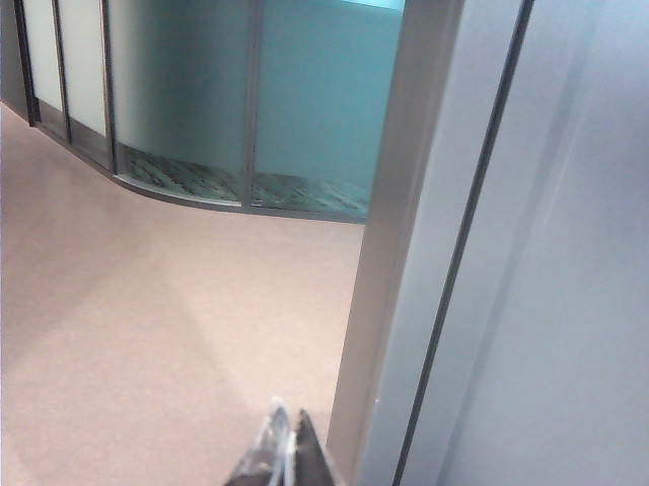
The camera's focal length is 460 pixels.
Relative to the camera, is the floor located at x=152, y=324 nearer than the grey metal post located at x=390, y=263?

No

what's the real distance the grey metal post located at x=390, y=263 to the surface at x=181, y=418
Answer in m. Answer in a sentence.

Going straight from the grey metal post located at x=390, y=263 to the surface at x=181, y=418 covers 1.11 metres.

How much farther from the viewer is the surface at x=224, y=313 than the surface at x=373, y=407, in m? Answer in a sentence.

The offset in depth of the surface at x=224, y=313 relative to the surface at x=373, y=407 is 1.36 metres.

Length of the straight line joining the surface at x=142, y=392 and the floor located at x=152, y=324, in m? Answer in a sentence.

Taking depth into account, the surface at x=142, y=392 and the floor located at x=152, y=324 are 0.31 metres apart.

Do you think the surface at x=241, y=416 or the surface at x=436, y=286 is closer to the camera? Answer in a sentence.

Between the surface at x=436, y=286 and the surface at x=241, y=416, the nearer to the camera turns out to be the surface at x=436, y=286.

